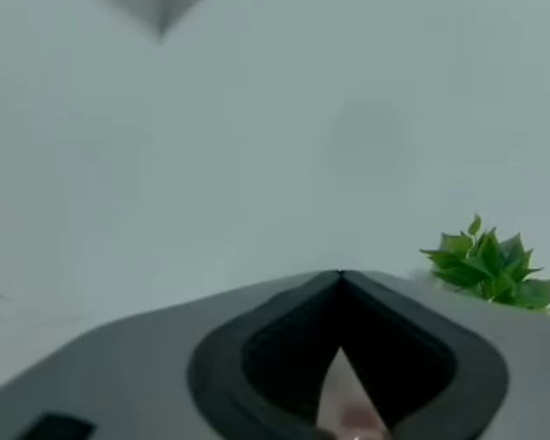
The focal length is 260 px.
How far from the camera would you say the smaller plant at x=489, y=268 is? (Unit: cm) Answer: 36.5
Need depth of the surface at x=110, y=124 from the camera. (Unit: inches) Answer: 22.8
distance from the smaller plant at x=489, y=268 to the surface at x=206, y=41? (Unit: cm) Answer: 82.9
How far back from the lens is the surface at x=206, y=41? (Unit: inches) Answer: 23.8
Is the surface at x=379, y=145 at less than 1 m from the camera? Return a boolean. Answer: True
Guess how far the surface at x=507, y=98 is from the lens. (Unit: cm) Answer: 38.2
